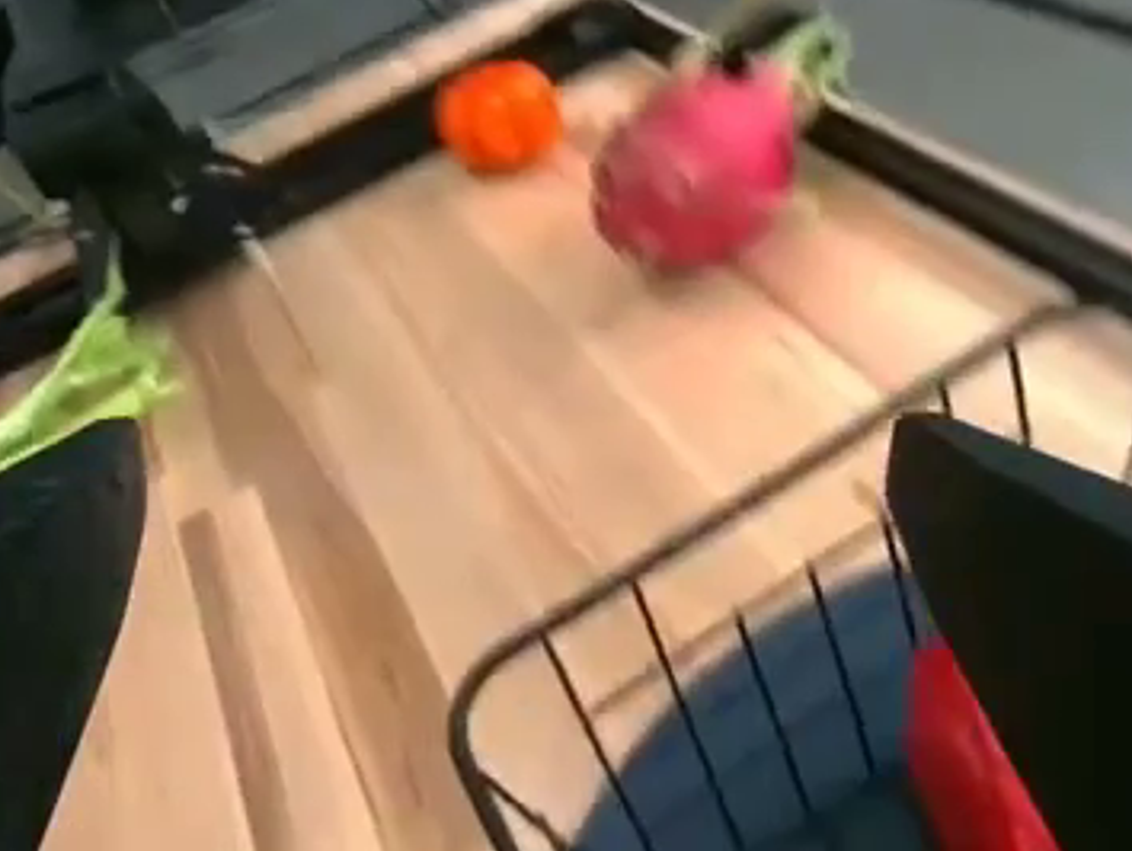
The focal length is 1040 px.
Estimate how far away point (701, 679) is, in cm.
37.0
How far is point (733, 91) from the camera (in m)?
0.517
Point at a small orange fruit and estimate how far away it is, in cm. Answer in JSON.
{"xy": [497, 100], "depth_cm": 65.8}
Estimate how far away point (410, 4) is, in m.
3.232
